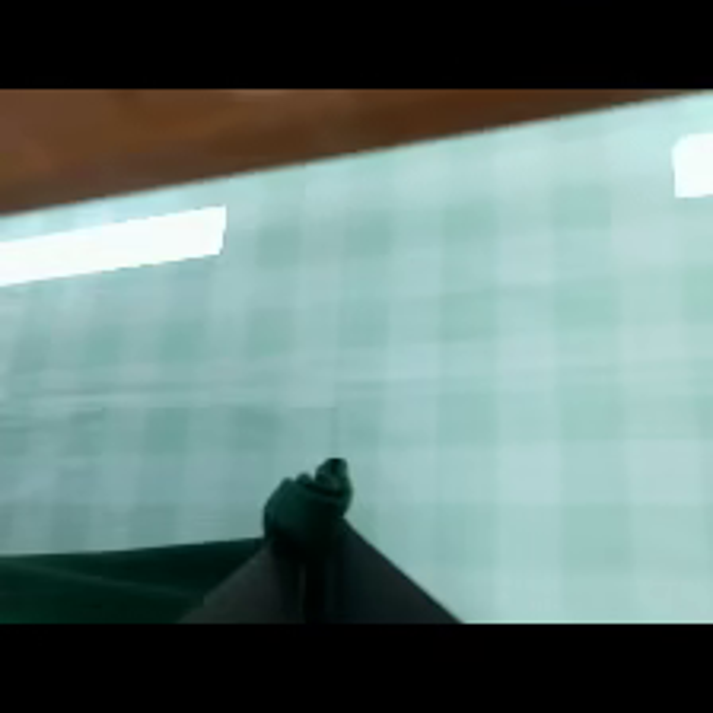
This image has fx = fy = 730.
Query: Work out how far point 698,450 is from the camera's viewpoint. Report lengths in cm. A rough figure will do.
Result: 44 cm
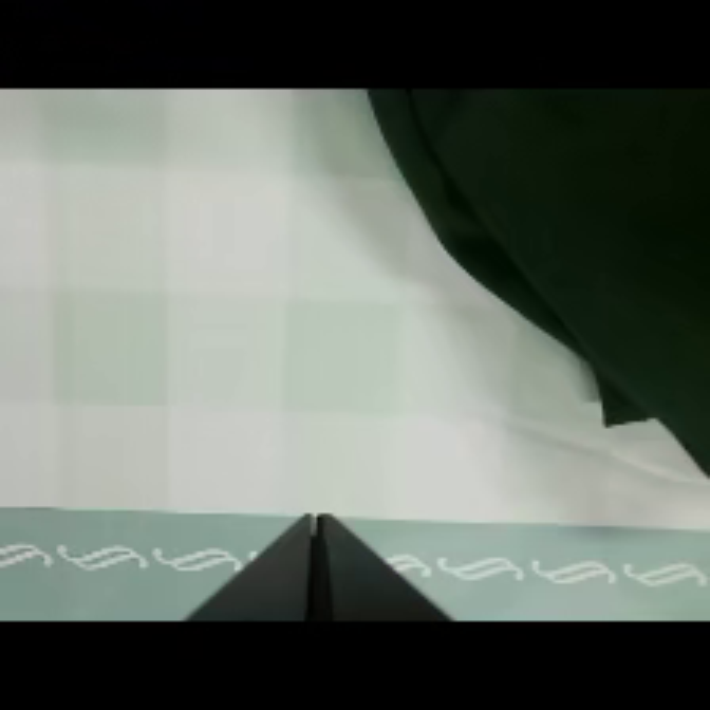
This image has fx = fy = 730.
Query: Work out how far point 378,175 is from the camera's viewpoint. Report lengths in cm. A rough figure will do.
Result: 26 cm
